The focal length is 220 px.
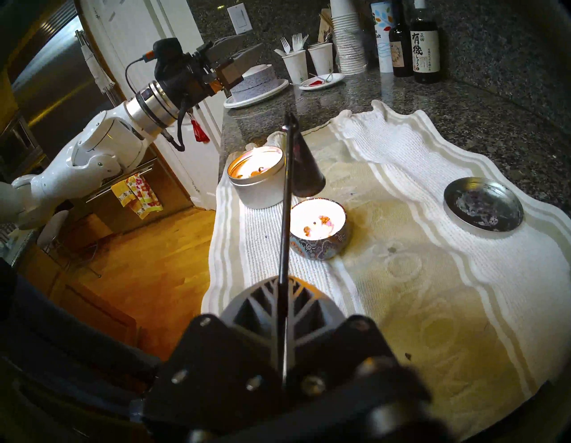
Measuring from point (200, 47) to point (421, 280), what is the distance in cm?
48.1

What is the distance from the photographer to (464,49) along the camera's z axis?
0.370 meters

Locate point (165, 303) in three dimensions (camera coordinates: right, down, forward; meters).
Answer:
(-0.771, 0.551, 1.352)

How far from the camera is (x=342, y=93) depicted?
1.839 feet

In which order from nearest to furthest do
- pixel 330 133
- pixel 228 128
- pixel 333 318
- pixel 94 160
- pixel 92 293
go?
pixel 333 318, pixel 94 160, pixel 330 133, pixel 228 128, pixel 92 293

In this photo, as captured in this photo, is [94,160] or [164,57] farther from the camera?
[94,160]

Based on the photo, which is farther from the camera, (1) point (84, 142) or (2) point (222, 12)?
(2) point (222, 12)

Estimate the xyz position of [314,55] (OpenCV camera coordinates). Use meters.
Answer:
(0.115, -0.585, 0.710)

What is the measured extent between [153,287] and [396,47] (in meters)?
1.851

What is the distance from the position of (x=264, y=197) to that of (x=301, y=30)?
36.37 inches

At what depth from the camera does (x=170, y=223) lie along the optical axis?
2.017 metres

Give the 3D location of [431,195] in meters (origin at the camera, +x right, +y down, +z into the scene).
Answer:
(0.161, -0.026, 0.219)

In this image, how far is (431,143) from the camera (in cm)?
28.6

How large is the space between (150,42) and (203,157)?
0.713 meters

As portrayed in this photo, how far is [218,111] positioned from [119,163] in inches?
33.65

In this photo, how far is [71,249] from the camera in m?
2.081

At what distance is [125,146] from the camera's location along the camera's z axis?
320 mm

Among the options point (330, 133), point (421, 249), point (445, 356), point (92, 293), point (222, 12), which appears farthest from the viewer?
point (92, 293)

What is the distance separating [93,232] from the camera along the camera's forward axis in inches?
79.56

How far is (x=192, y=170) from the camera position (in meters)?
1.633

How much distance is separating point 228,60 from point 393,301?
0.351 metres

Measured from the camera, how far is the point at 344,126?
15.49 inches

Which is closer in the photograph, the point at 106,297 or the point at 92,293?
the point at 92,293
